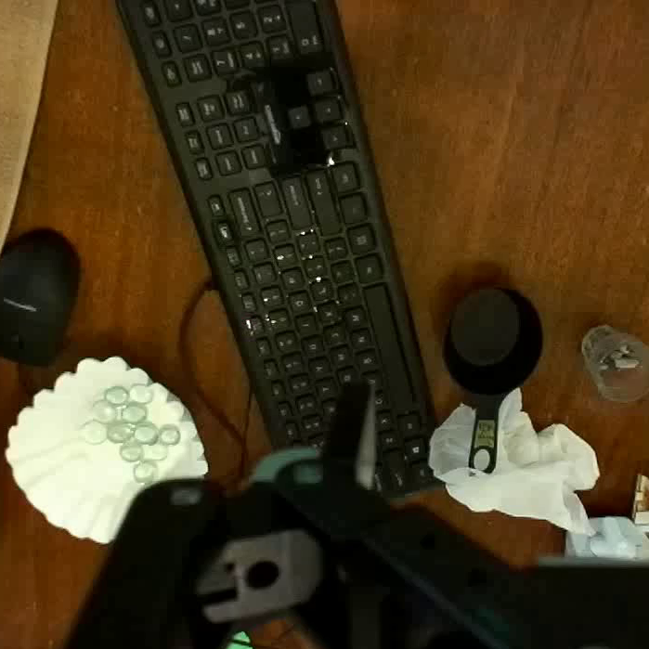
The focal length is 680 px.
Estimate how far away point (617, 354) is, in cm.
55.0
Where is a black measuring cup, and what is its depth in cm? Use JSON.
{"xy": [492, 340], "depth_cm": 56.7}
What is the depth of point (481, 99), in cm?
50.1
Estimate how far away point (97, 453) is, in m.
0.566
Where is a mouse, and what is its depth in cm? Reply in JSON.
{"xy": [30, 298], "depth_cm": 49.6}
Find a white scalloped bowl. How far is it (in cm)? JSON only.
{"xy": [96, 456], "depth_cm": 56.7}
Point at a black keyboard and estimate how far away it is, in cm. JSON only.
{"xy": [291, 232], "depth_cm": 50.3}
